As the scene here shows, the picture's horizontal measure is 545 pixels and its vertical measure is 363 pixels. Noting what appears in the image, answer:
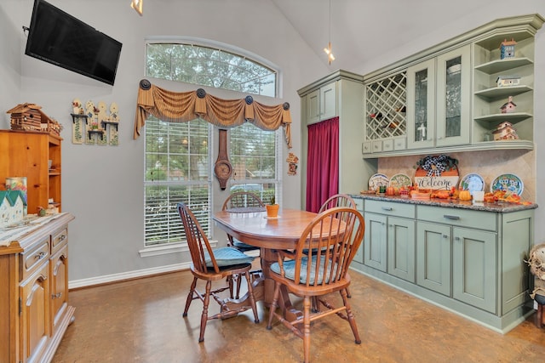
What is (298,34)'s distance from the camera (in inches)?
169

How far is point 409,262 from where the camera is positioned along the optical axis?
275 cm

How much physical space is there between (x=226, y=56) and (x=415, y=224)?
10.5 ft

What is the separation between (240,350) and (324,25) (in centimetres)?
409

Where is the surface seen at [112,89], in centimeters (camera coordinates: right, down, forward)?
(-177, -102, 303)

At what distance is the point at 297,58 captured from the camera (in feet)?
14.0

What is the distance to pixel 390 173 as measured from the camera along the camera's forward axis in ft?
11.8

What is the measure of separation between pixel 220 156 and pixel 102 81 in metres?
1.51

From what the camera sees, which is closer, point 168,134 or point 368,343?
point 368,343

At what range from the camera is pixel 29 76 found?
267 cm

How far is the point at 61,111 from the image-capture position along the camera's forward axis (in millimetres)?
2811

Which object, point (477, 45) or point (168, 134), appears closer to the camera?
point (477, 45)

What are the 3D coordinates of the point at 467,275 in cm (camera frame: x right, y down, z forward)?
(163, 79, 229)

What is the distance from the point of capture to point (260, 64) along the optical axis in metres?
4.10

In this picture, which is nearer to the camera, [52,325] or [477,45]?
[52,325]

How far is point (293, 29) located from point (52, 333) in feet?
14.9

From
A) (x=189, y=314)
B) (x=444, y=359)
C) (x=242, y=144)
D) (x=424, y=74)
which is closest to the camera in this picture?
(x=444, y=359)

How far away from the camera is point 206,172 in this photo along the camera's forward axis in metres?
3.65

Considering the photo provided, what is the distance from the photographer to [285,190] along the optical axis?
422 centimetres

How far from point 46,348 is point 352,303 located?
2301 millimetres

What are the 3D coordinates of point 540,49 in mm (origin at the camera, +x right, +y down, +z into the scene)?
(2290, -1129, 2338)

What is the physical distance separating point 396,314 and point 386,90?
2510 mm

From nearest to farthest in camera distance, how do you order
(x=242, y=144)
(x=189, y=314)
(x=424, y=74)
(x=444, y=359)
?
1. (x=444, y=359)
2. (x=189, y=314)
3. (x=424, y=74)
4. (x=242, y=144)
